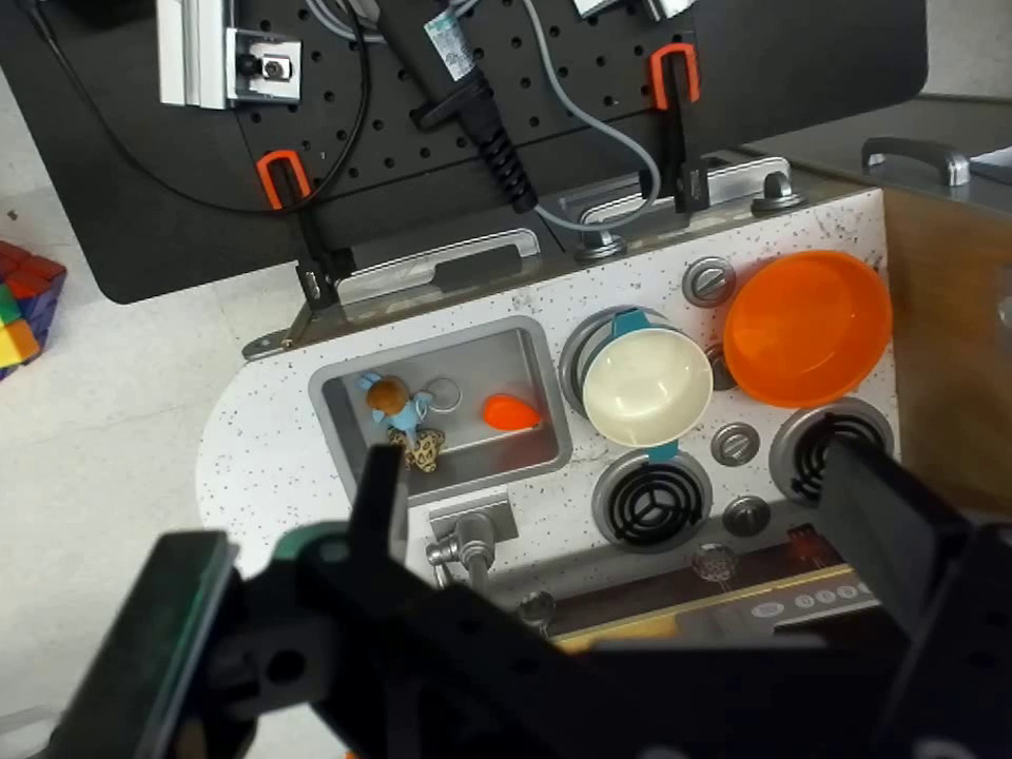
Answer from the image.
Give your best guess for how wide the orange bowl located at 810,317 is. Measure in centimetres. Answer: 15.8 centimetres
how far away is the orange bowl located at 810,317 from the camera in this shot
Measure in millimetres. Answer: 760 millimetres
